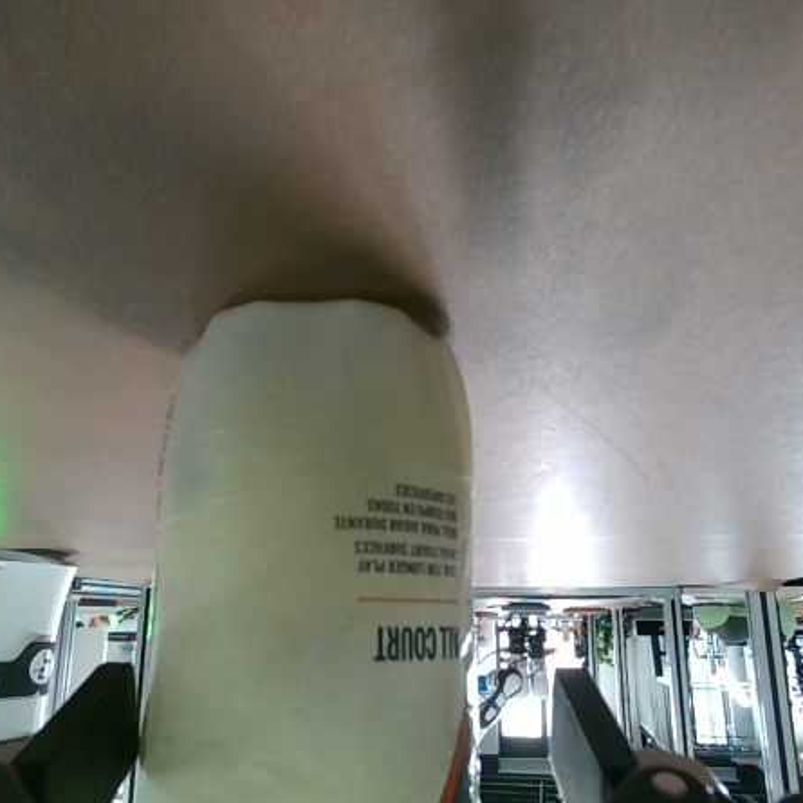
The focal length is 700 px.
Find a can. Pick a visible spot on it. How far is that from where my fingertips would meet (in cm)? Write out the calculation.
Where the fingertips would meet: at (344, 705), depth ≈ 16.4 cm
Can: at (313, 616), depth ≈ 12.7 cm
Ahead = object depth - fingertip depth = 12.7 - 16.4 = -3.7 cm
Right of the fingertips ≈ -0.3 cm
Down from the fingertips ≈ -3.0 cm
Total distance = √(ahead² + right² + down²) = √((-3.7)² + (-0.3)² + (-3.0)²) = 4.8 cm
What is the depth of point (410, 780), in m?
0.129
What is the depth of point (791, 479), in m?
0.345
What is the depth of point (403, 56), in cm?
8.7
